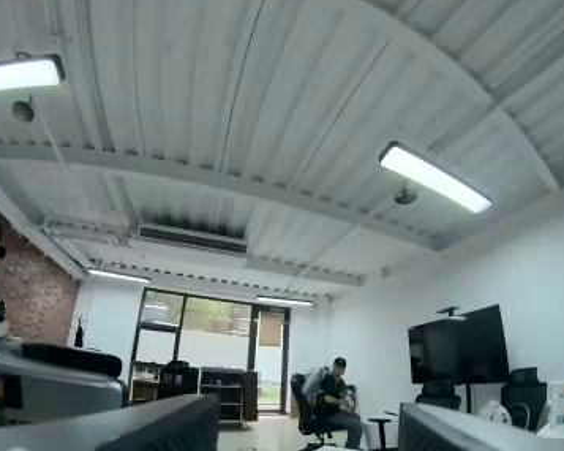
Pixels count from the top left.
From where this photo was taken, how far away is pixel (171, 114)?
Its depth is about 207.7 cm.
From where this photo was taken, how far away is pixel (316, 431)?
Its depth is about 209.0 cm.
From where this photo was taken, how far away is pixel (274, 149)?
Its depth is about 231.5 cm.
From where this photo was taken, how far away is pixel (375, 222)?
Its depth is about 290.2 cm.
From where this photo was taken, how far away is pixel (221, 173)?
Its depth is about 261.4 cm.
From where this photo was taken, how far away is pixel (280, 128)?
Its depth is about 213.4 cm.
